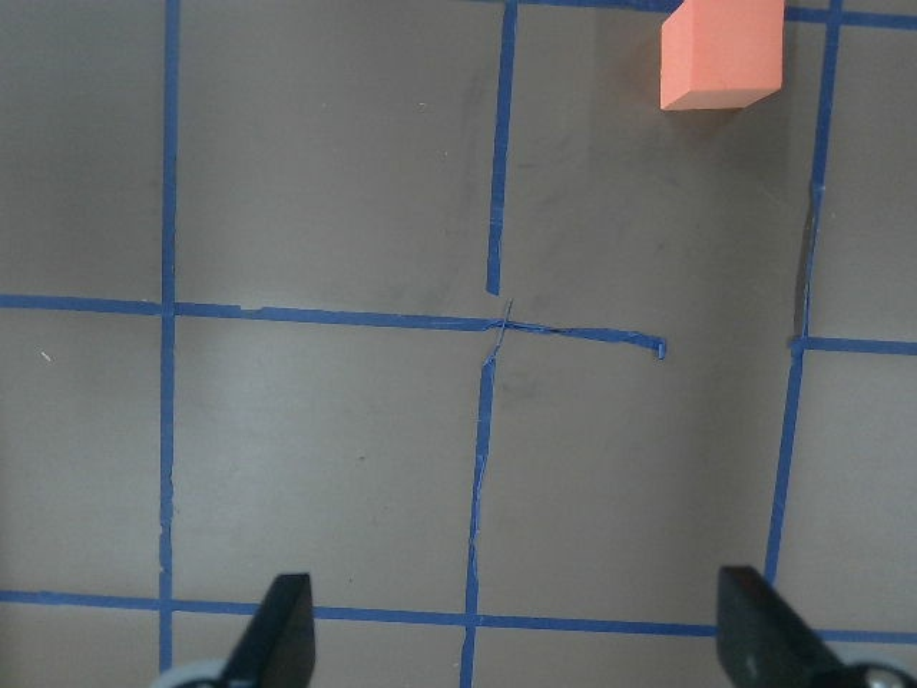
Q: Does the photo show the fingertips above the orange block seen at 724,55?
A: no
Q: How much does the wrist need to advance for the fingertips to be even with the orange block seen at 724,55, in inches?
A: 11.5 in
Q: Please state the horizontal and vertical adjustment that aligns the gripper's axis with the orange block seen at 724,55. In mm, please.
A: right 154 mm, then up 216 mm
